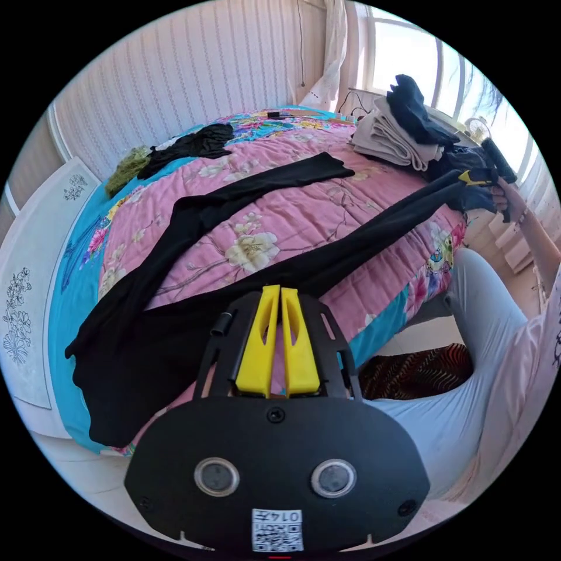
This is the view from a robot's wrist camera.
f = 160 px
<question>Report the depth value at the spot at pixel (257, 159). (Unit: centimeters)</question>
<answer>50.1 cm</answer>
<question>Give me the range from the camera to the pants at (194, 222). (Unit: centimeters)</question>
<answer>32.9 cm</answer>
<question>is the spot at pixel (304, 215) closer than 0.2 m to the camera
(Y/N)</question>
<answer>N</answer>
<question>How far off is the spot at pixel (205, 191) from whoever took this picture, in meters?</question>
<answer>0.421 m</answer>
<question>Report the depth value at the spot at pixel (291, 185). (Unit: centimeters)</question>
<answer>41.8 cm</answer>
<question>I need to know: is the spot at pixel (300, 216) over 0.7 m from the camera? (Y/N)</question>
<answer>N</answer>
